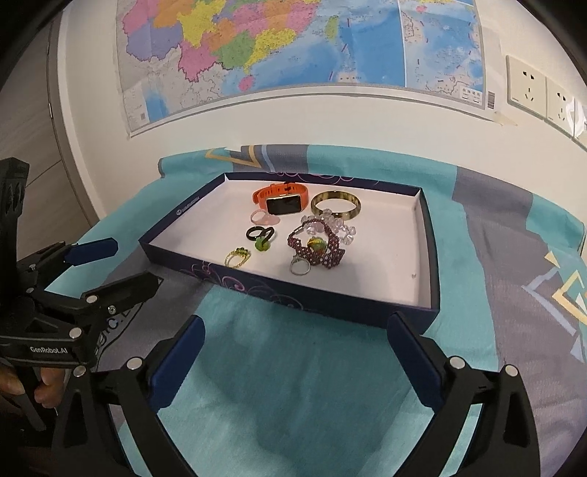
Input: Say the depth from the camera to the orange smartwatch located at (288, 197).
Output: 26.0 centimetres
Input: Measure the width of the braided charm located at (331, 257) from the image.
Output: 3.9 centimetres
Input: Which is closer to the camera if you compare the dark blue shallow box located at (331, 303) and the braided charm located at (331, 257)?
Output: the dark blue shallow box
